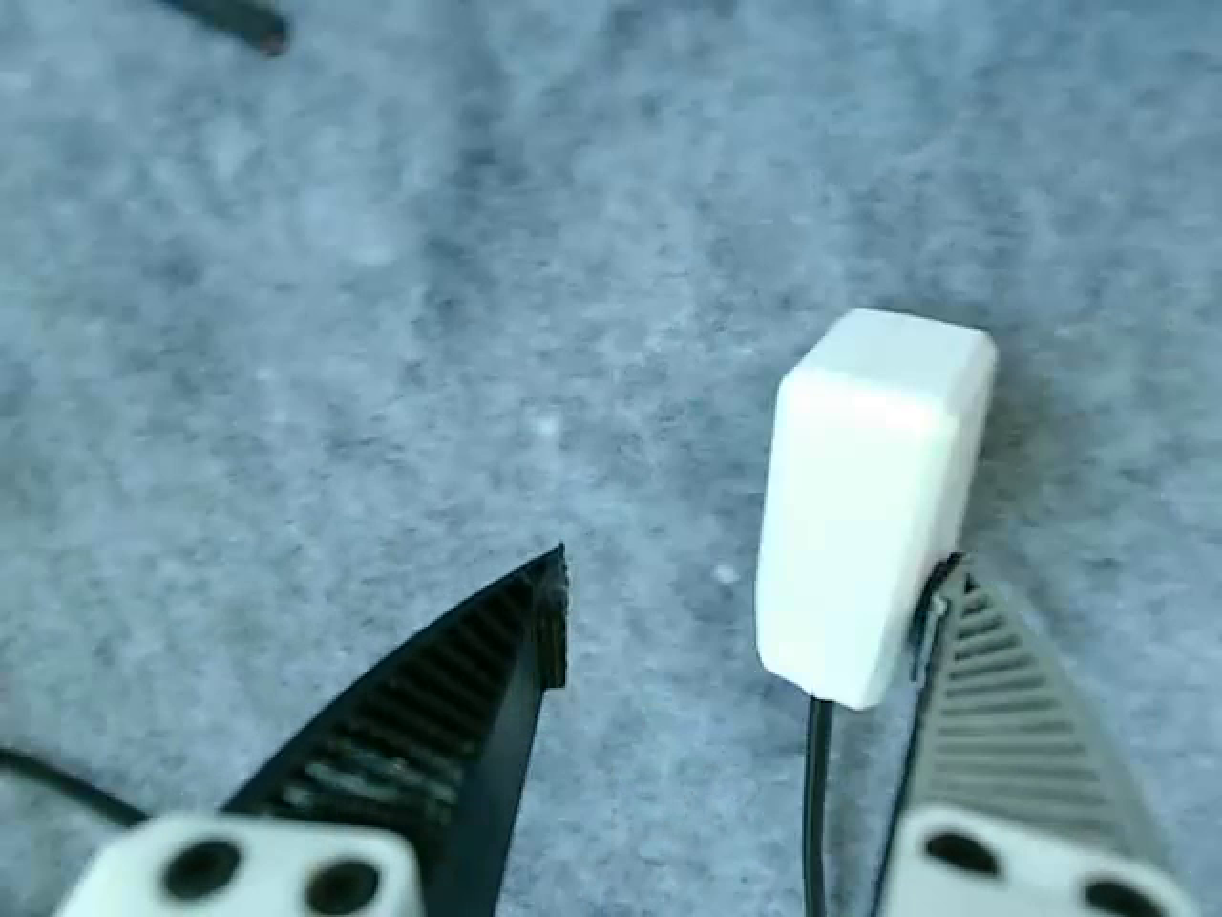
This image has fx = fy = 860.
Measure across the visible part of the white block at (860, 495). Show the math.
True size ≈ 5.7 cm
Edges: (816, 695), (902, 313)
Apparent size = √((902 - 816)² + (695 - 313)²) = 392 px
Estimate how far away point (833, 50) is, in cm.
11.4
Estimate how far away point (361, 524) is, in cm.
14.7
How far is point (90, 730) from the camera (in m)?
0.170
